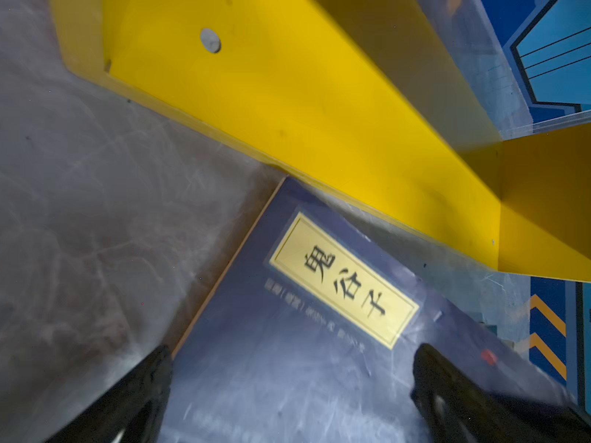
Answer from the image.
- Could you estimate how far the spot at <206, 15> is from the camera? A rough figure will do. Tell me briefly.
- Estimated at 11 centimetres.
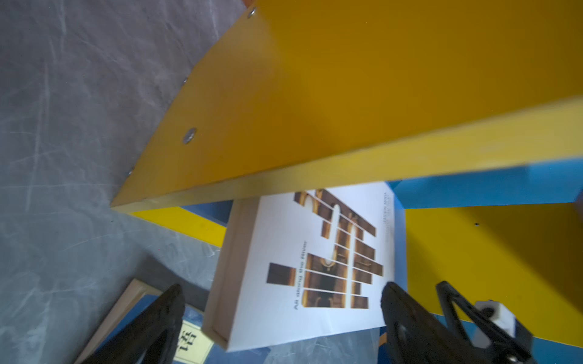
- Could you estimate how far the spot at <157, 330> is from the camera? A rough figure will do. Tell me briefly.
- Estimated at 7 centimetres.
